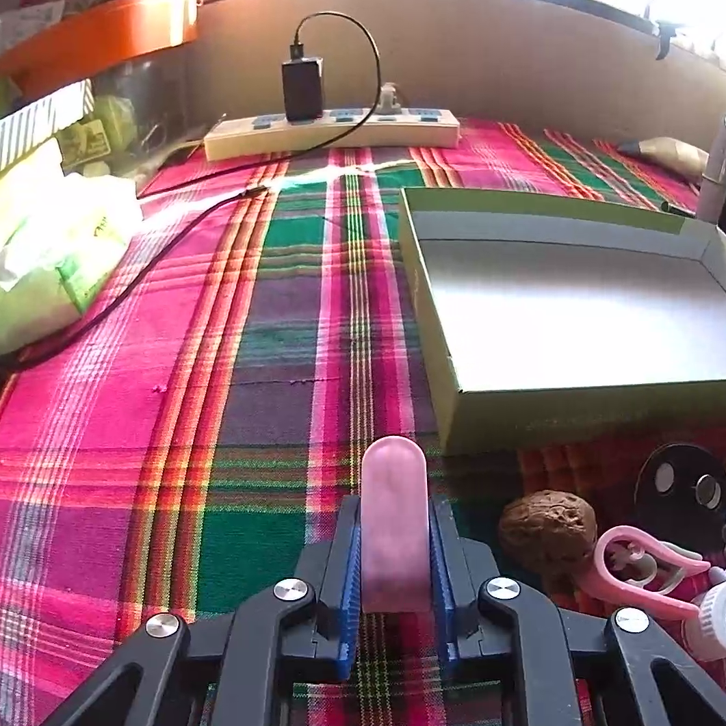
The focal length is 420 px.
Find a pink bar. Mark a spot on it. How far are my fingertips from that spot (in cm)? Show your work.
Where the fingertips would meet: pixel (391, 510), depth ≈ 13.1 cm
Pink bar: pixel (394, 520), depth ≈ 10.3 cm
Forward = object depth - fingertip depth = 10.3 - 13.1 = -2.8 cm
Right of the fingertips ≈ 0.1 cm
Down from the fingertips ≈ -0.5 cm
Straight-line distance = √(forward² + right² + down²) = √((-2.8)² + 0.1² + (-0.5)²) = 2.8 cm
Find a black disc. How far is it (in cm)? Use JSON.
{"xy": [683, 489], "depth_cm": 12.1}
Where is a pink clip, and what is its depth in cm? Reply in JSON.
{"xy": [596, 581], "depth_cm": 10.7}
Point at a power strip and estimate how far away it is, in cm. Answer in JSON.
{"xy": [425, 128], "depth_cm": 34.1}
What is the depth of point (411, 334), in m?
0.187
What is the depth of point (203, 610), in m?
0.113
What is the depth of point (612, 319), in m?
0.199
